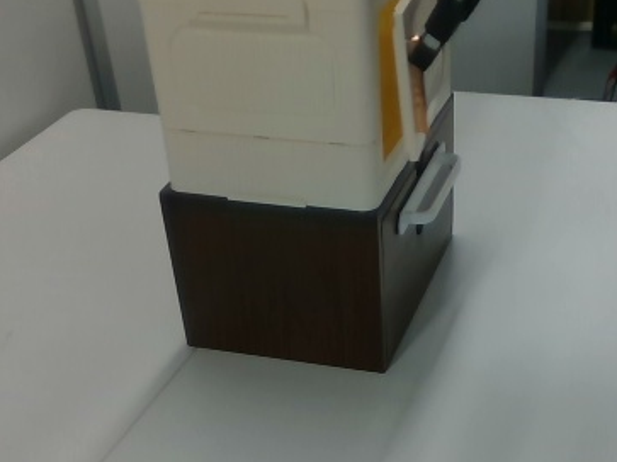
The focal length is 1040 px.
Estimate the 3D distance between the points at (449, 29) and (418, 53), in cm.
5.4
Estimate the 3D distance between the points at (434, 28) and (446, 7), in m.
0.03
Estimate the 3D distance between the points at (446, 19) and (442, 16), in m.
0.004
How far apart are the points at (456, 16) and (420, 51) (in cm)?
7.3
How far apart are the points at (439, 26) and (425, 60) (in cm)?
4.4
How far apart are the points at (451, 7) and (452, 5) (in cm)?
0.3
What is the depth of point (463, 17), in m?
0.99
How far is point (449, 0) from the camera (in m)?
0.95
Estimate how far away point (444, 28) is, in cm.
99.0
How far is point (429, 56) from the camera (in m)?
1.03
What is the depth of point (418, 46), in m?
1.02
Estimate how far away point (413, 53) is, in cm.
102.6
